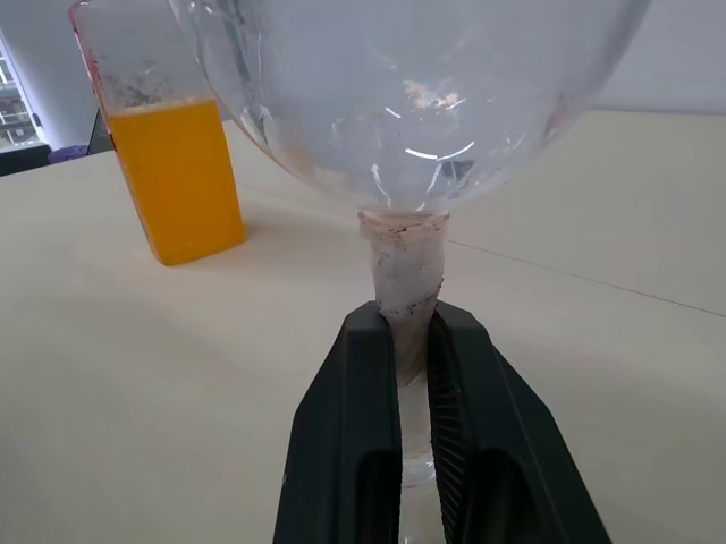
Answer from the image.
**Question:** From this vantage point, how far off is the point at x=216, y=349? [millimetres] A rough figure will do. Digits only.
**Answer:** 179

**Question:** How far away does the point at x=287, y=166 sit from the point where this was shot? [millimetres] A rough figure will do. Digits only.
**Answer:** 80

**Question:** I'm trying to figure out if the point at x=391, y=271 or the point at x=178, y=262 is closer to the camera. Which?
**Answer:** point at x=391, y=271

